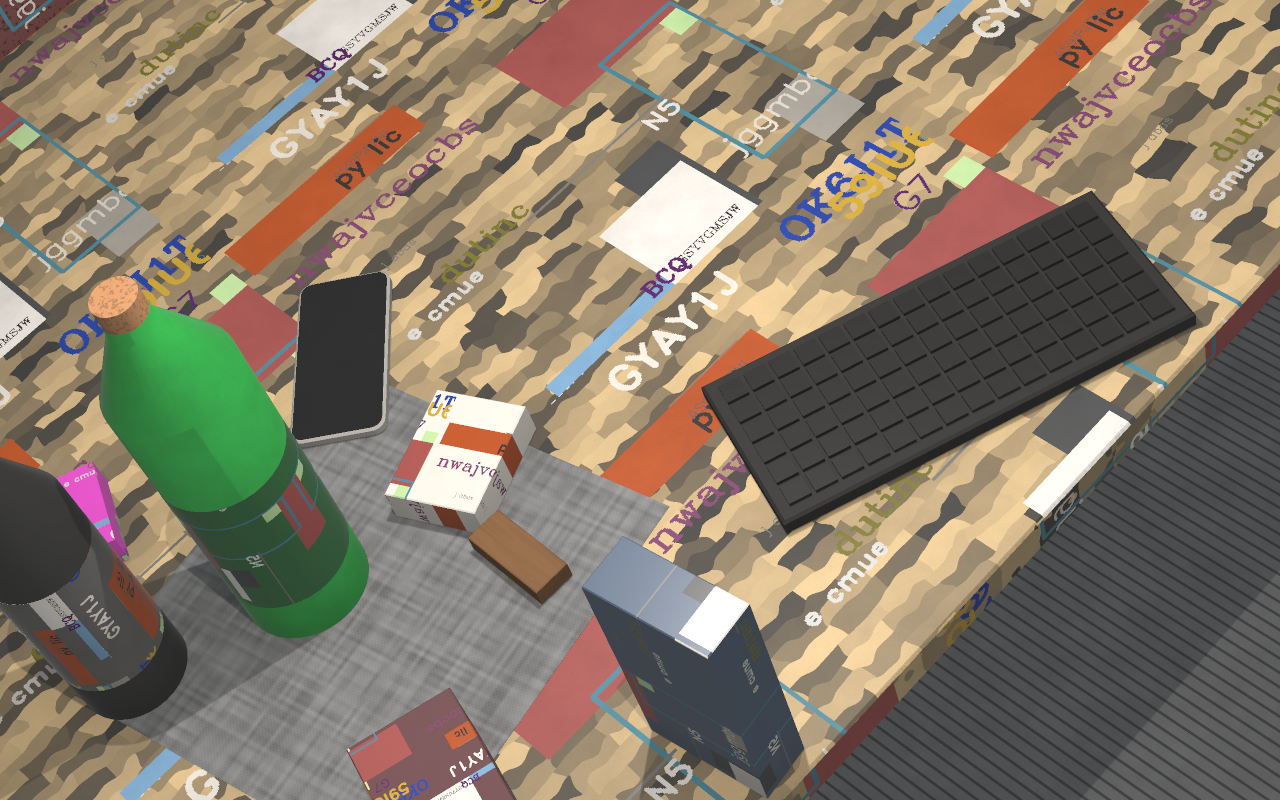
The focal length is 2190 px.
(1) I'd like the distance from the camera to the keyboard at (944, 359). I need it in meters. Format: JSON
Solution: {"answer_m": 1.44}
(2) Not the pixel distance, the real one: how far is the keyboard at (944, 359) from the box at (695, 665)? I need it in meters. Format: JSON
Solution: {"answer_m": 0.35}
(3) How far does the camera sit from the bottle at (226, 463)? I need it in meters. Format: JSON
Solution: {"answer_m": 1.30}
